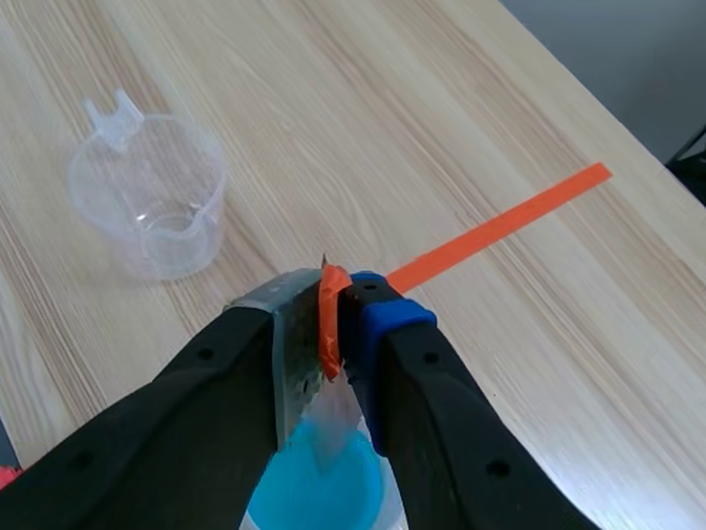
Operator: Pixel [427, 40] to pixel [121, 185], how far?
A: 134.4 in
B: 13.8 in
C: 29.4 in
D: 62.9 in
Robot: B: 13.8 in
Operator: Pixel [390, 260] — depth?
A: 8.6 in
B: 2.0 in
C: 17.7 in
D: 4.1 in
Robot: C: 17.7 in
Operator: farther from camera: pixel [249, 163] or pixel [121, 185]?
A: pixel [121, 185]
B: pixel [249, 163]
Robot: B: pixel [249, 163]
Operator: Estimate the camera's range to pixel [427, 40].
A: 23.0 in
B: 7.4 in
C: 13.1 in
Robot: A: 23.0 in
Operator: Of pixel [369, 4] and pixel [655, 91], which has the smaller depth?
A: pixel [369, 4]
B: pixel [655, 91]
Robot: A: pixel [369, 4]
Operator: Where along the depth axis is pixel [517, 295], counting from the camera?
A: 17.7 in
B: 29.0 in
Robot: A: 17.7 in
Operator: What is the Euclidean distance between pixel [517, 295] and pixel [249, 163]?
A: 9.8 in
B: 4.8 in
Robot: A: 9.8 in
